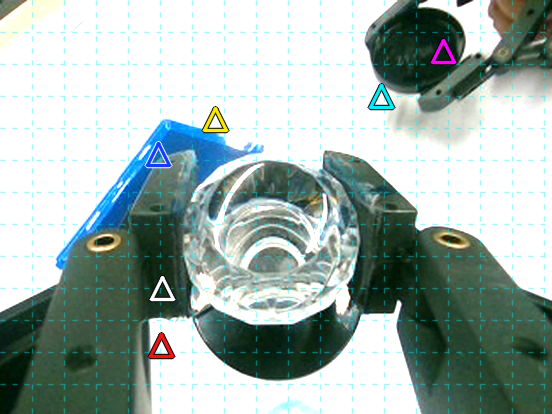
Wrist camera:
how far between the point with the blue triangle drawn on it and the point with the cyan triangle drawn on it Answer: 18.4cm
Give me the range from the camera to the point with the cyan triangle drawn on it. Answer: 31.1cm
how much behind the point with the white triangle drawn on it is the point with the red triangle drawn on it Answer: 11.6cm
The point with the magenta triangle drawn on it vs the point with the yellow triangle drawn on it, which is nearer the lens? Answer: the point with the magenta triangle drawn on it
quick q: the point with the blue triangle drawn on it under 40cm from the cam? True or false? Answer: true
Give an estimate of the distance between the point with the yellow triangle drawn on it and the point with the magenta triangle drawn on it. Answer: 16.6cm
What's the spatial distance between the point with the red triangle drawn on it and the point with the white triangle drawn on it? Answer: 13.5cm
